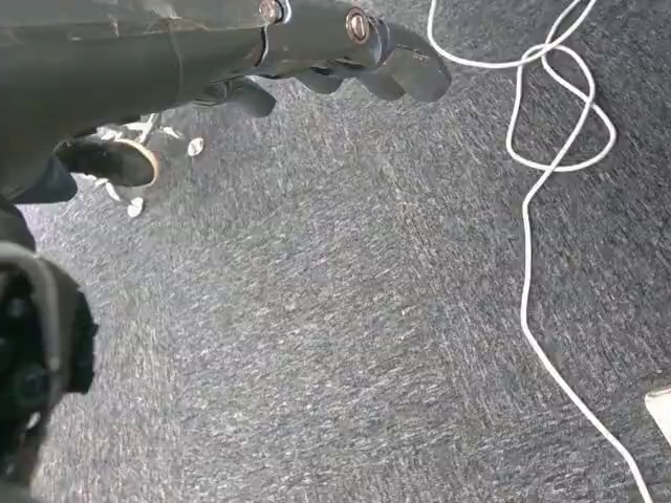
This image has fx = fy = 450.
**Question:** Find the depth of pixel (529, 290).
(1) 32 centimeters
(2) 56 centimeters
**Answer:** (2)

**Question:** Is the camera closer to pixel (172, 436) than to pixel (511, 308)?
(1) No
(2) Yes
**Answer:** (1)

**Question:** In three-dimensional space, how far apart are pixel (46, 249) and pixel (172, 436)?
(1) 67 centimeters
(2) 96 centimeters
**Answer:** (1)

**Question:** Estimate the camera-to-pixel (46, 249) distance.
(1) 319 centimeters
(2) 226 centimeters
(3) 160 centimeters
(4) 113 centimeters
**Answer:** (4)

